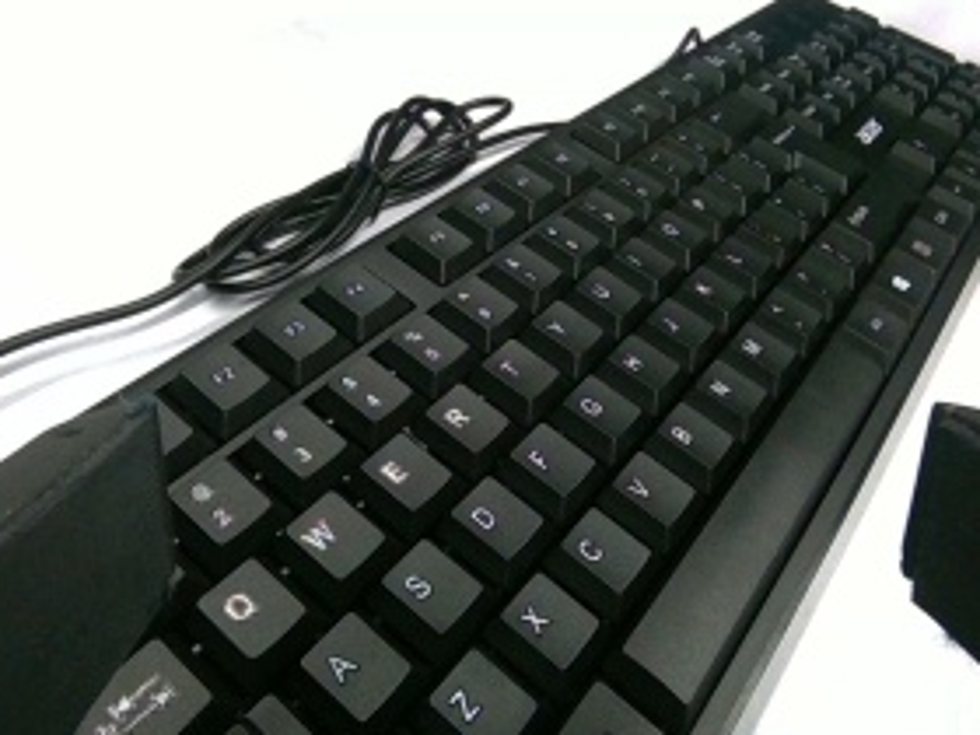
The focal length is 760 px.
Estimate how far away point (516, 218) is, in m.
0.21
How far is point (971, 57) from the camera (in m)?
0.38
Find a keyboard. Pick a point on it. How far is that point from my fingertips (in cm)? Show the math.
Where the fingertips would meet: at (533, 428), depth: about 11.4 cm
Keyboard: at (523, 439), depth: about 16.5 cm
Forward = object depth - fingertip depth = 16.5 - 11.4 = 5.1 cm
Right of the fingertips: about 0.2 cm
Down from the fingertips: about 0.6 cm
Total distance = sqrt(forward^2 + right^2 + down^2) = sqrt(5.1^2 + 0.2^2 + 0.6^2) = 5.1 cm
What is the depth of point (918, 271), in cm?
22.5
